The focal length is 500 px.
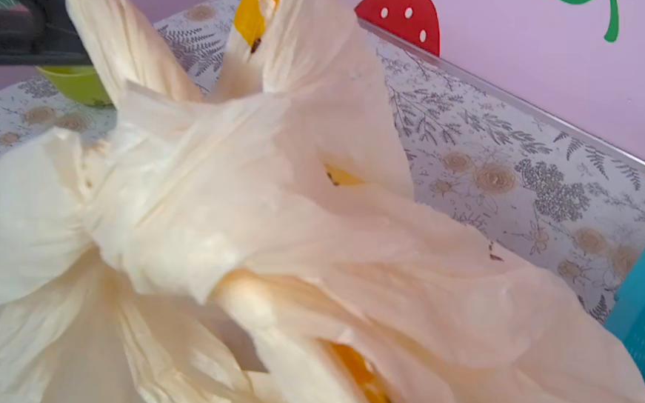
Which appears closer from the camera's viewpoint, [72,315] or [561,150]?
[72,315]

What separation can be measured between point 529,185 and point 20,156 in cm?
42.9

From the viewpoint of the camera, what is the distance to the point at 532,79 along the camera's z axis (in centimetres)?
55.5

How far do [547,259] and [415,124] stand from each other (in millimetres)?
207

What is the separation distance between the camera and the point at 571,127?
1.702 ft

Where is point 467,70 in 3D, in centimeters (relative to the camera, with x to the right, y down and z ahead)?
(18.9, -15.6, 62.2)

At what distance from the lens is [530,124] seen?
520mm

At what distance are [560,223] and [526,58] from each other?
0.21m

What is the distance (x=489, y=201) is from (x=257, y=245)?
1.298ft

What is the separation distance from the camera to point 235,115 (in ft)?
0.34

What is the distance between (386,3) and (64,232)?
0.63 m

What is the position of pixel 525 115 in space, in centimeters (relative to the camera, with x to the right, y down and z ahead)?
(22.9, -9.0, 53.1)

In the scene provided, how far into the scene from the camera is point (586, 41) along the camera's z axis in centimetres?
48.4

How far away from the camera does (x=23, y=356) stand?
155 mm

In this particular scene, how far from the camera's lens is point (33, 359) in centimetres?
15.5

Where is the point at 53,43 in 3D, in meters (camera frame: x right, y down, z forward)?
(-0.068, -0.038, 0.149)

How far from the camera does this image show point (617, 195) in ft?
1.44

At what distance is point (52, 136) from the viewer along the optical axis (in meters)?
0.12

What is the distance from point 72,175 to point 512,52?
54.4cm
